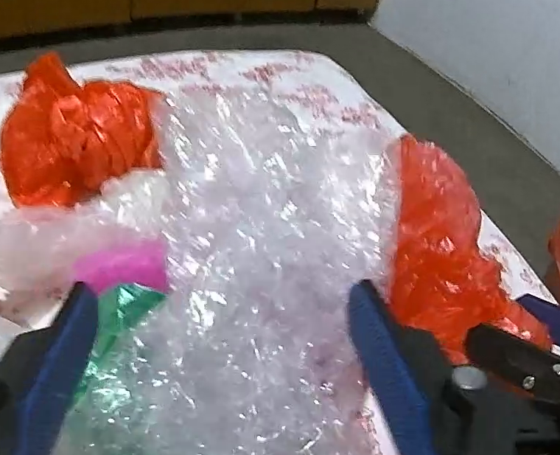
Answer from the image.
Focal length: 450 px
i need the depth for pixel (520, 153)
About 1.456 m from the camera.
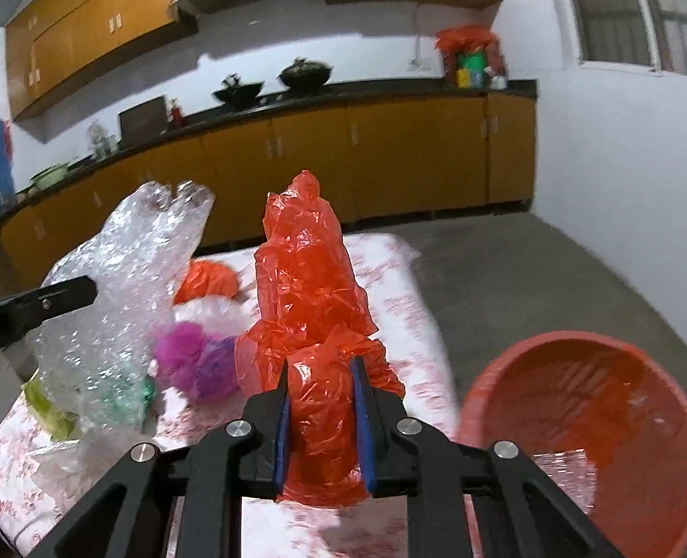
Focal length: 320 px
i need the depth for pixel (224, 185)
About 1.580 m from the camera.
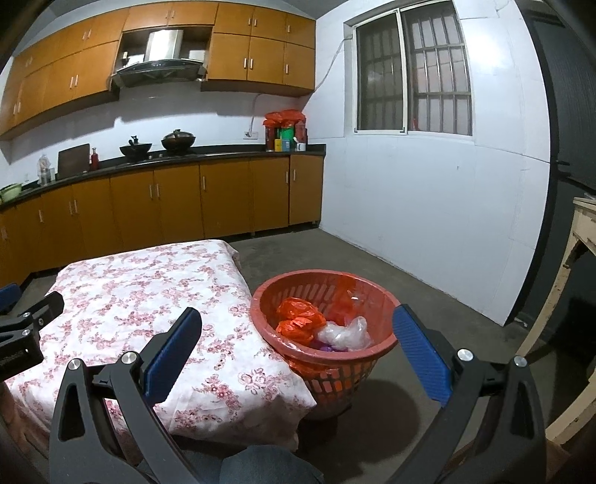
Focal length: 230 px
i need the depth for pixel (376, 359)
About 0.285 m from the camera.
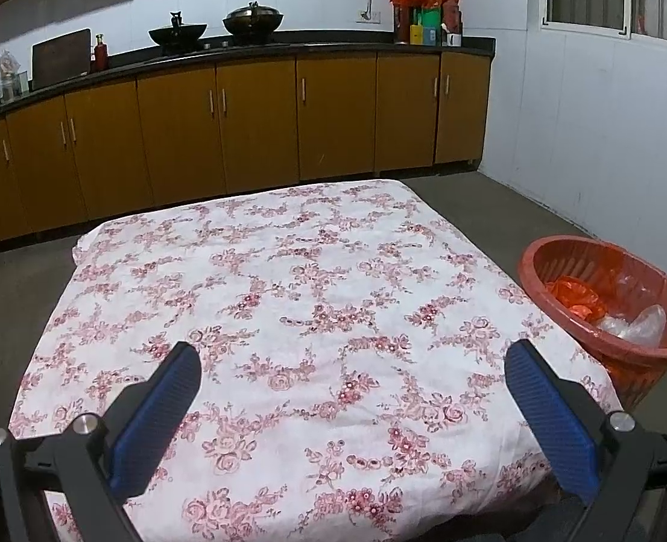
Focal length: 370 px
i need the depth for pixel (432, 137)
About 1.971 m from the camera.
